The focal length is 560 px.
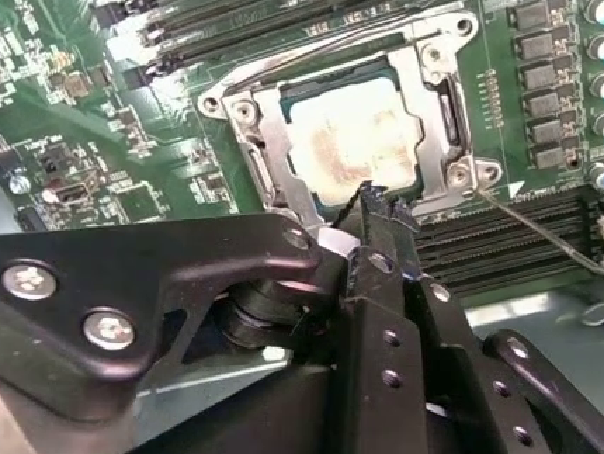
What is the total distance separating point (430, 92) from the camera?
0.640 feet

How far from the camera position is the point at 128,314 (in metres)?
0.074

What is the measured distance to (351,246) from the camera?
0.428 ft

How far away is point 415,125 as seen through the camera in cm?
20.2

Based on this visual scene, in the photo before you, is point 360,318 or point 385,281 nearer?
point 360,318

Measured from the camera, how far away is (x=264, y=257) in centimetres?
10.2

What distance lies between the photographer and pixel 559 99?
198mm

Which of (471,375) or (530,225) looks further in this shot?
(530,225)

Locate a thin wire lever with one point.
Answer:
(568, 249)

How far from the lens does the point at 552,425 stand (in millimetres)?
98

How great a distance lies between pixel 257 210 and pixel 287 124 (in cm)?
4.2

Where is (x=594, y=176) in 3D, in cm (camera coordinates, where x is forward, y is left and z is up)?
(20.6, -11.2, 1.9)

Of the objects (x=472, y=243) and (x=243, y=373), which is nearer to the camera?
(x=472, y=243)

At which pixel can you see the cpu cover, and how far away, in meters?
[256,132], 0.210 meters

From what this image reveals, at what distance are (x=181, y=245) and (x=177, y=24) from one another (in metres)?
0.126

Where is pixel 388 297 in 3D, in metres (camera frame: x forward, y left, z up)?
(0.110, -0.017, -0.014)

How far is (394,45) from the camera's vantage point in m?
0.193

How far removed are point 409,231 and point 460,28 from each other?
0.084 meters
